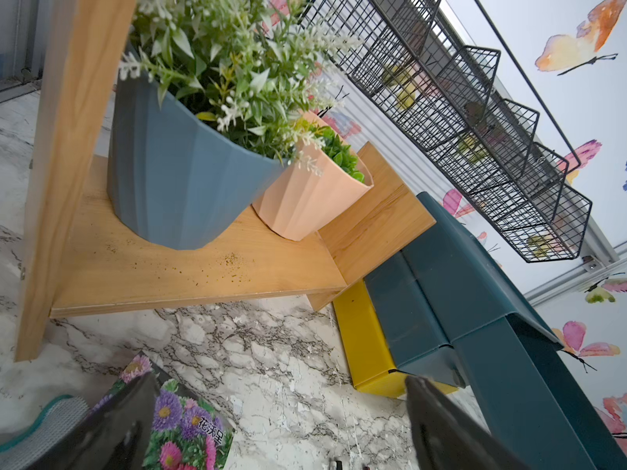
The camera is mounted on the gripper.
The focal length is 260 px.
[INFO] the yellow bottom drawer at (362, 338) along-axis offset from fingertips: 227 mm.
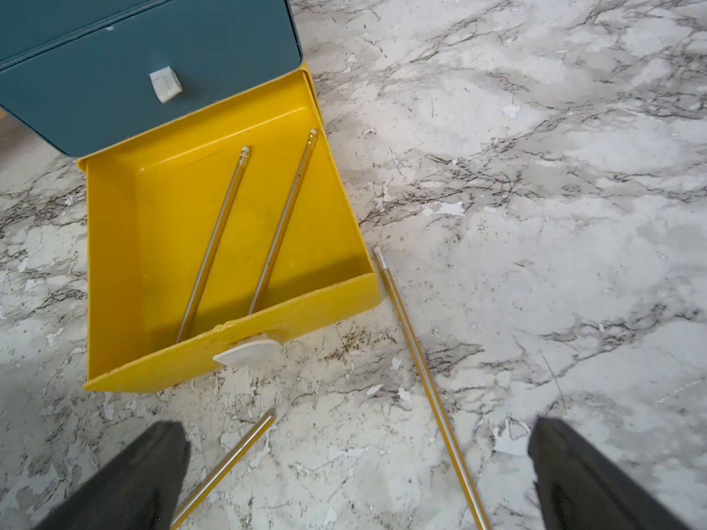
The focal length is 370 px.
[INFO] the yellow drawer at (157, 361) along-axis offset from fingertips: 103 mm.
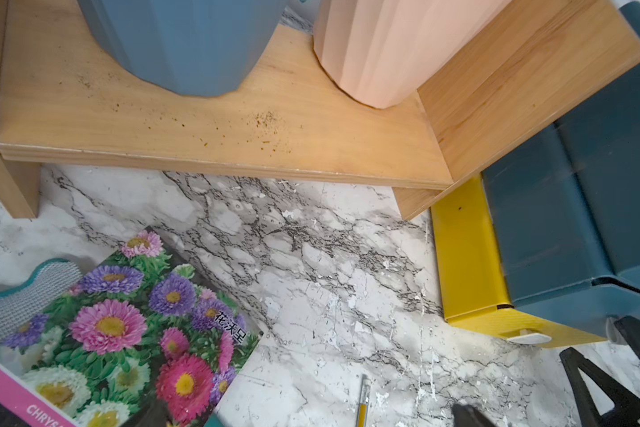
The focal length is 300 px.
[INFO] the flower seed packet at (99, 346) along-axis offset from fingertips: 68 mm.
